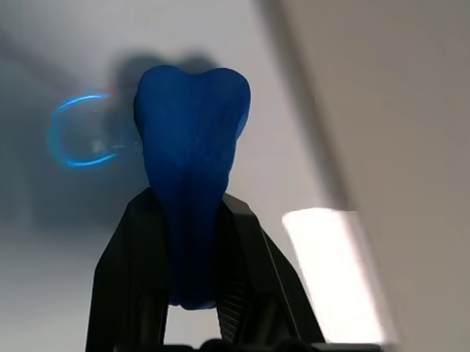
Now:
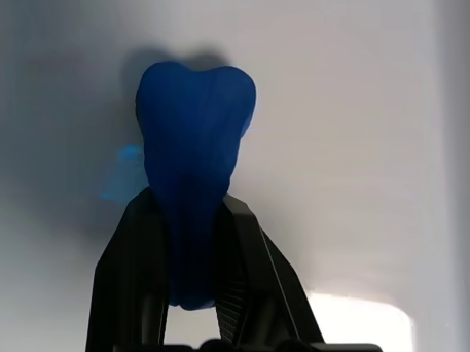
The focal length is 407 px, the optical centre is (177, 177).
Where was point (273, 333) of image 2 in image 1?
on the gripper
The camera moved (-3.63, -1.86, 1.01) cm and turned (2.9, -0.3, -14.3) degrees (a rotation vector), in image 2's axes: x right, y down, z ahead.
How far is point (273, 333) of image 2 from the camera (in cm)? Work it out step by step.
In image 1: it moves with the camera, so can't triangulate
Estimated depth ≈ 8.9 cm
